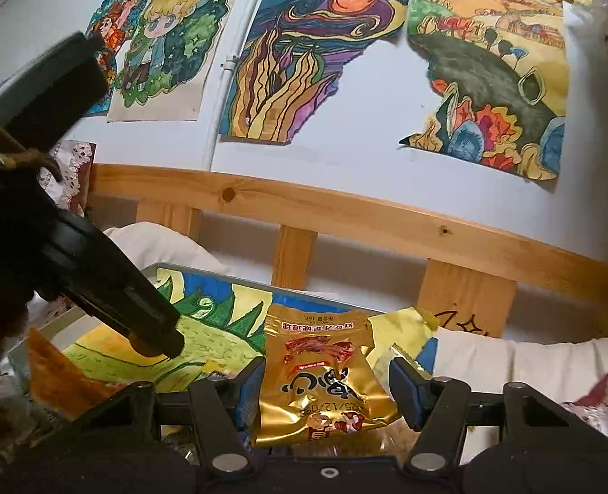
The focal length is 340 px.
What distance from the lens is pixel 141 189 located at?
509 millimetres

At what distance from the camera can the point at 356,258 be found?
43.7 cm

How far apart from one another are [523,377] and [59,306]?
19.25 inches

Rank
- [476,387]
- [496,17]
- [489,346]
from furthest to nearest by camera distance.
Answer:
[496,17] → [489,346] → [476,387]

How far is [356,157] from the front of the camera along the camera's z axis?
0.47m

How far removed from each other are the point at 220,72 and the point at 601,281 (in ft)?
2.18

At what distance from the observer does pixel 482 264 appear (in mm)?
362

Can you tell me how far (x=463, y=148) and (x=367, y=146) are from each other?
137 mm

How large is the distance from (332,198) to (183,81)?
385 millimetres

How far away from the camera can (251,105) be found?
0.51 m

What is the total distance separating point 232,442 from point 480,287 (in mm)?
380

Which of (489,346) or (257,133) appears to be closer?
(489,346)

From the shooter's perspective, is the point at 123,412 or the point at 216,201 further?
the point at 216,201

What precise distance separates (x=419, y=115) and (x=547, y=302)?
31.4cm

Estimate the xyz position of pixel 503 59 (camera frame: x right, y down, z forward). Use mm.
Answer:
(286, -293, 384)

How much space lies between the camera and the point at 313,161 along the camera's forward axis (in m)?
0.49

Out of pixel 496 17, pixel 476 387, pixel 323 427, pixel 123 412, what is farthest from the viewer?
pixel 496 17

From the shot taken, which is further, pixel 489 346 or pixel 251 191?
pixel 251 191

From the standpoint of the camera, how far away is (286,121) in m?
0.50

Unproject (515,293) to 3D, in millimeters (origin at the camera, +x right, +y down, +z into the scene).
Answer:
(268, 53, 366)

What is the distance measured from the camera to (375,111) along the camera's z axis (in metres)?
0.46

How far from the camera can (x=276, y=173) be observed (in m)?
0.51

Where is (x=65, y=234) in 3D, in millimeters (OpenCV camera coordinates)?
(-82, -7, 95)
